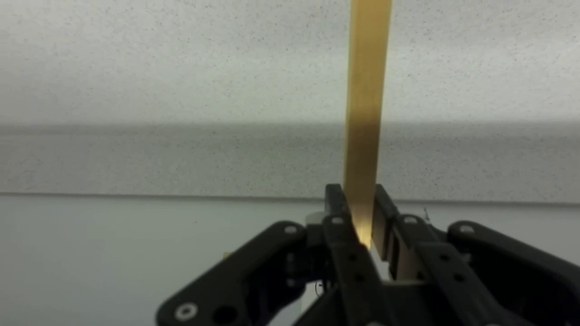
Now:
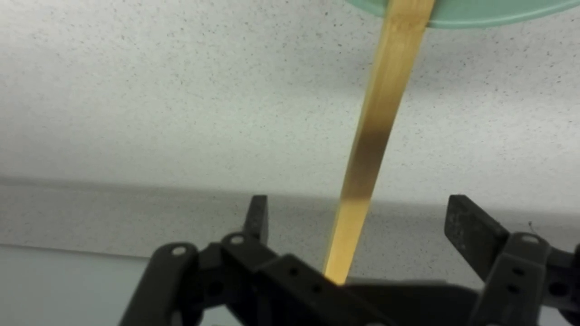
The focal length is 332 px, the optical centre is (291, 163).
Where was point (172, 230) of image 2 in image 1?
[175, 167]
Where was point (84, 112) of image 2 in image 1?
[68, 37]
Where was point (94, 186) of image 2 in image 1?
[89, 128]
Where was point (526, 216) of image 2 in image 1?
[532, 127]
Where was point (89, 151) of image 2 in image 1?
[79, 86]
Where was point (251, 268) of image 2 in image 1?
on the gripper
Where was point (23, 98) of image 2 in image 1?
[0, 23]
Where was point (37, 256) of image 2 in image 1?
[42, 202]
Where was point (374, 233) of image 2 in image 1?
[379, 156]
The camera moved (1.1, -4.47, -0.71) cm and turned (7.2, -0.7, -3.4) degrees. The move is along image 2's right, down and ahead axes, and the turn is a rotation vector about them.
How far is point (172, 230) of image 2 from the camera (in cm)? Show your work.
Match in image 1: (175, 167)
Lens distortion: small
With the camera's turn undone = (175, 167) rotated by (-7.2, 0.7, 3.4) degrees = (177, 202)
Disparity in y = 202 - 230 = -28 px
Pixels from centre = 202 - 163 = 39 px
Depth = (focal length * move down - pixels from centre * move ahead) / disparity = (332 * (-4.47) - 39 * (-0.71)) / (-28) = (-1484.04 - (-27.69)) / (-28) = -1456.35 / (-28) = 52.0 cm
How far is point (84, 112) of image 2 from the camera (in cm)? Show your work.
Match in image 1: (68, 37)
Lens distortion: small
With the camera's turn undone = (68, 37) rotated by (-7.2, 0.7, 3.4) degrees = (89, 71)
Disparity in y = 71 - 112 = -41 px
Pixels from centre = 71 - 163 = -92 px
Depth = (focal length * move down - pixels from centre * move ahead) / disparity = (332 * (-4.47) - (-92) * (-0.71)) / (-41) = (-1484.04 - 65.32) / (-41) = -1549.36 / (-41) = 37.8 cm
